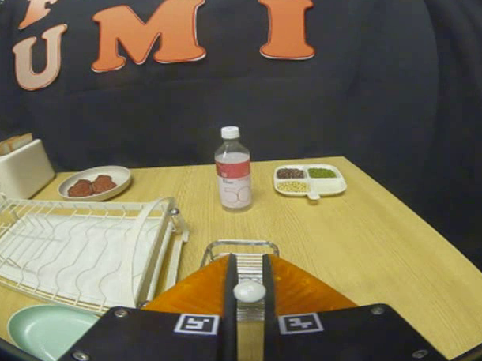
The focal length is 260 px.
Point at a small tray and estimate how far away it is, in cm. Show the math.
Location: (320, 186)
Edge pixels: (273, 181), (345, 181)
Apparent size = 345 − 273 = 72 px
Actual size ≈ 15.8 cm
Distance from the camera = focal length × actual size / apparent size = 260 × 15.8 / 72 = 57.1 cm
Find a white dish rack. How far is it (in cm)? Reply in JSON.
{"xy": [74, 251], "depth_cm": 33.6}
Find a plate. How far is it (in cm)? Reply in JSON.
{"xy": [117, 172], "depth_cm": 62.3}
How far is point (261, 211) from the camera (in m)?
0.468
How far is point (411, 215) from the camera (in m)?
0.408
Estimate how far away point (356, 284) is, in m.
0.278
